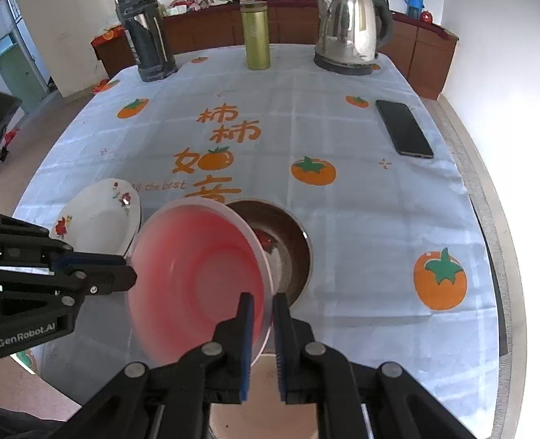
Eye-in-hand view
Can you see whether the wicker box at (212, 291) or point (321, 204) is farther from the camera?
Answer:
no wicker box in view
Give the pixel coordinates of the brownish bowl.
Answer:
(264, 424)
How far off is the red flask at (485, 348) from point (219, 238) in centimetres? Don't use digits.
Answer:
red flask not visible
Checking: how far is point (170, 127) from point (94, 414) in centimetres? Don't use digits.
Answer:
forty-eight centimetres
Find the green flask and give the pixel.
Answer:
(256, 34)
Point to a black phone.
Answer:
(404, 128)
